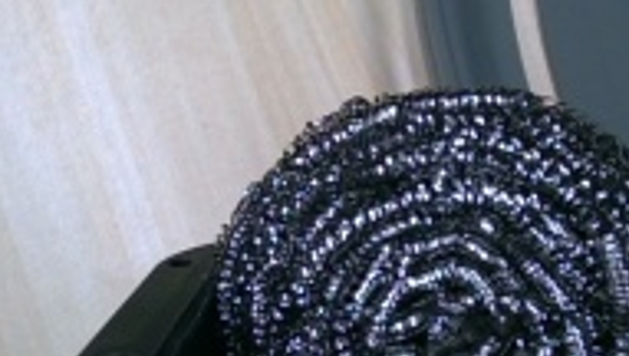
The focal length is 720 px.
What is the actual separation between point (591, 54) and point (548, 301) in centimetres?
15.3

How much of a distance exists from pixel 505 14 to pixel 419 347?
0.16 m

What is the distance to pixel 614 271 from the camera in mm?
67

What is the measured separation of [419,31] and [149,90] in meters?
0.08

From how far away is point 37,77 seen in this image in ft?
0.72

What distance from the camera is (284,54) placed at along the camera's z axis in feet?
0.69

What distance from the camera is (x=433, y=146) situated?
0.07 m

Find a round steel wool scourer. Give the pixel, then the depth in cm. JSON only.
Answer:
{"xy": [465, 337], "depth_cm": 6.6}

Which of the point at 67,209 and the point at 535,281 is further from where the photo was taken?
the point at 67,209

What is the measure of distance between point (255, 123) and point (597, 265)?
0.15 metres

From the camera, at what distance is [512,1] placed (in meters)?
0.20

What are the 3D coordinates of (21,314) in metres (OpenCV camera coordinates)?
(-0.084, 0.040, 0.213)

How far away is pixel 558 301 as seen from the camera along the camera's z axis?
0.07m

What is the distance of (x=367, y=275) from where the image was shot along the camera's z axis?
69mm

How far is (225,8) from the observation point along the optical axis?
0.21 m

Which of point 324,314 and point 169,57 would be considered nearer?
point 324,314

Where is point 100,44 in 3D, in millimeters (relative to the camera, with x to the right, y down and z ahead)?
(-61, -38, 217)
